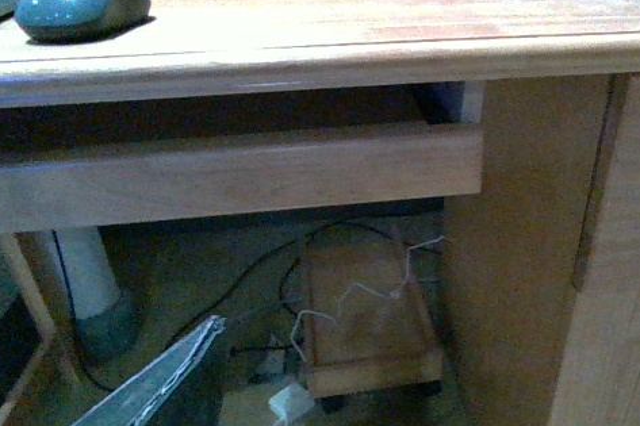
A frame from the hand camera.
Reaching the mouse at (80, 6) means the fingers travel 202 mm left, 19 mm up and 266 mm forward.
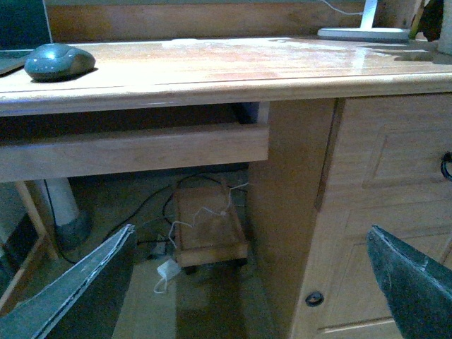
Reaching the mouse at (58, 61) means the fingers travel 203 mm left, 20 mm up and 268 mm forward.
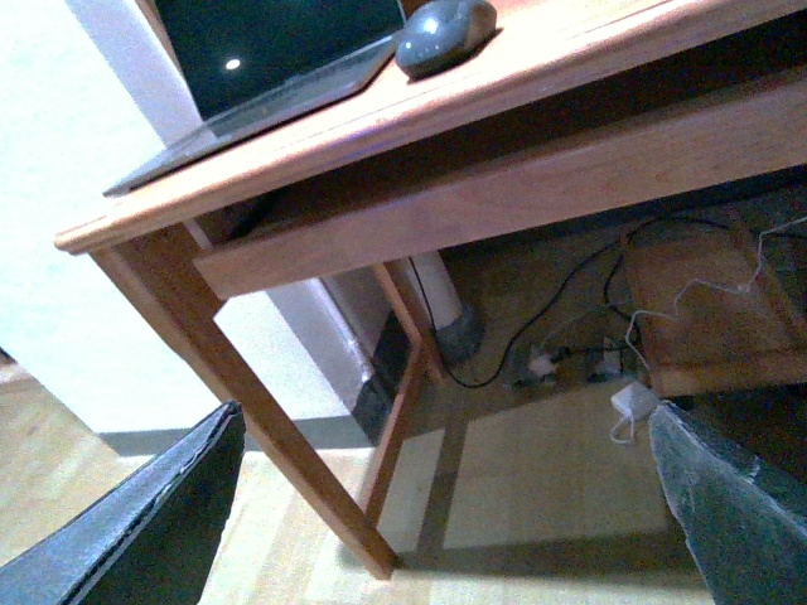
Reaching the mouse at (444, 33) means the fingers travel 17 mm right, 62 mm up and 288 mm forward.
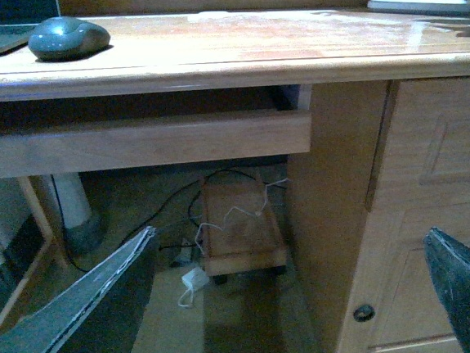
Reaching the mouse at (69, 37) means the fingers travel 203 mm left, 20 mm up and 269 mm forward.
